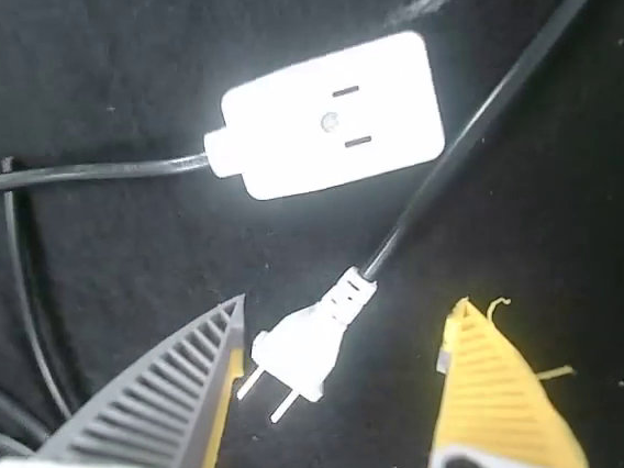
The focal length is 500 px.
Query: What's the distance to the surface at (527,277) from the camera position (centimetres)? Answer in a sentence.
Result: The surface at (527,277) appears at a camera distance of 13.5 cm.
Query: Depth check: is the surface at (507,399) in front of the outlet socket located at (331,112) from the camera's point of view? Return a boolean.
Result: true
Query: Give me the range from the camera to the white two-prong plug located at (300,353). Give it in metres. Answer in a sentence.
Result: The white two-prong plug located at (300,353) appears at a camera distance of 0.136 m.
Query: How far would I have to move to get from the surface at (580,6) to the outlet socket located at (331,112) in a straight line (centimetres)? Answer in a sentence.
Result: Taking depth into account, the surface at (580,6) and the outlet socket located at (331,112) are 6.1 cm apart.
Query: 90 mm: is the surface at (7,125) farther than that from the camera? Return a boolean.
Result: true
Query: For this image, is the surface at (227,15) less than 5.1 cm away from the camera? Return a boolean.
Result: false
